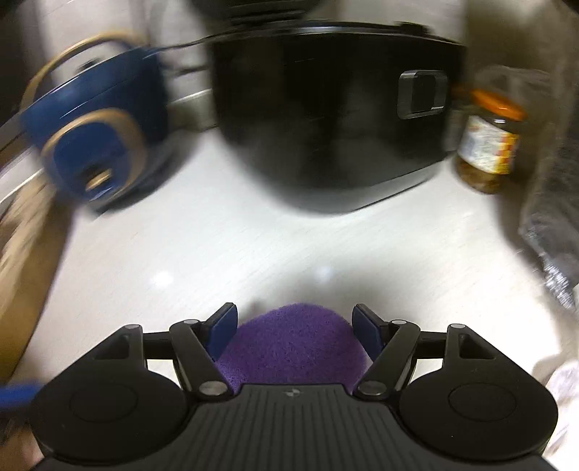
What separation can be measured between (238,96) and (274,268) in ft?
0.509

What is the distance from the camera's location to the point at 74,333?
176 mm

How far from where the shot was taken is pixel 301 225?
24.5 cm

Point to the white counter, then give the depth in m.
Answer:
(290, 254), 0.224 m

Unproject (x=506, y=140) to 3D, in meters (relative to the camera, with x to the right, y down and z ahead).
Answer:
(0.237, -0.116, 0.212)

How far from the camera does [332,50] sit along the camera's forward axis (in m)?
0.145

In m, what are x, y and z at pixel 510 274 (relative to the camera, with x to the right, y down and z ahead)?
(0.198, 0.026, 0.187)

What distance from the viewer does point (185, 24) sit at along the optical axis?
0.326m

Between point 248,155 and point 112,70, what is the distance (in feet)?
0.601

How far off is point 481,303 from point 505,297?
29mm

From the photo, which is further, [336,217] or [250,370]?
[336,217]

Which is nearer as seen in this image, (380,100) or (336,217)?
(380,100)

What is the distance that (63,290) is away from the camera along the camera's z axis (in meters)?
0.208

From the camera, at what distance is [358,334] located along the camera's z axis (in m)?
0.120

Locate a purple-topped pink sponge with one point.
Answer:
[293,348]

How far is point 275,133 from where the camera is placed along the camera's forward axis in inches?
8.27

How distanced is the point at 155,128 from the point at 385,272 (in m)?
0.289

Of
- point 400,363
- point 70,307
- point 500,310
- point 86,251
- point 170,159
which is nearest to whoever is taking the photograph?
point 400,363

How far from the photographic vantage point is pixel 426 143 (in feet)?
0.731
